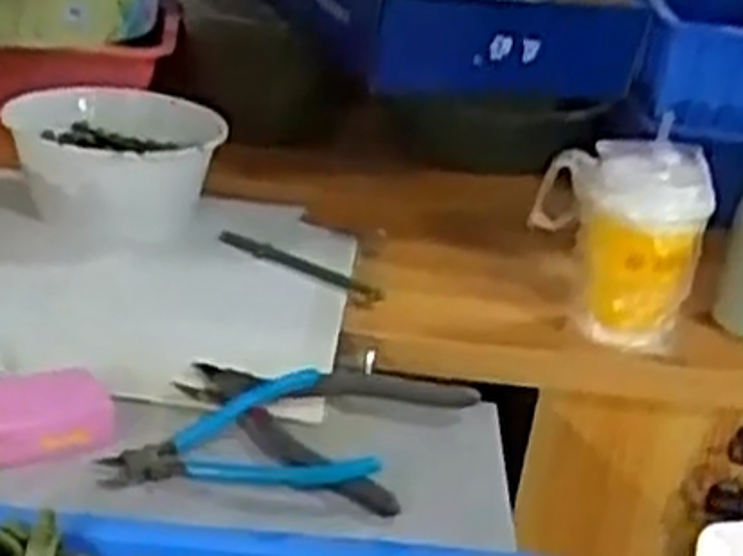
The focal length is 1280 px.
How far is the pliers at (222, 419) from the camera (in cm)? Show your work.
Opposite edges: (100, 463), (378, 463)
True size across the view ≈ 16.0 cm
Size in the image = 378 - 100 = 278 px
Distance from the camera = focal length * true size / size in the image = 1280 * 16.0 / 278 = 73.7 cm
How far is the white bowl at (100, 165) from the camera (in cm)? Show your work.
Opposite edges: (3, 125), (228, 126)
True size across the view ≈ 18.0 cm
Size in the image = sqrt((228 - 3)^2 + (126 - 125)^2) = 225 px
Distance from the camera = focal length * true size / size in the image = 1280 * 18.0 / 225 = 102.4 cm
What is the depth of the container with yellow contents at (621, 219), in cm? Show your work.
Opposite edges: (621, 138), (621, 348)
True size across the view ≈ 14.0 cm
Size in the image = 348 - 138 = 210 px
Distance from the camera = focal length * true size / size in the image = 1280 * 14.0 / 210 = 85.3 cm
